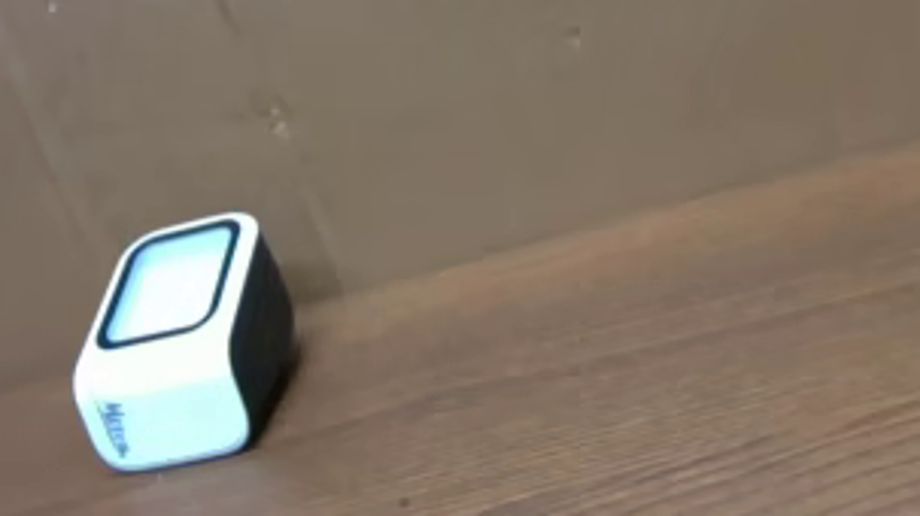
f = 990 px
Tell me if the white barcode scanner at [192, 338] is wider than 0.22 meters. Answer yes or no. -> No.
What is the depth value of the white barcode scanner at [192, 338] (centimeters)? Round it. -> 50
